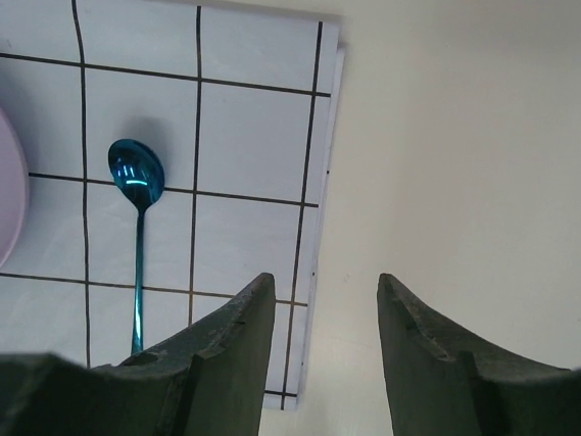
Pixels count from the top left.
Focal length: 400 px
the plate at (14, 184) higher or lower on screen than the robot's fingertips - higher
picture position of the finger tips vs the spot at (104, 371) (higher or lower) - higher
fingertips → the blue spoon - 192 mm
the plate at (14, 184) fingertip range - 271 mm
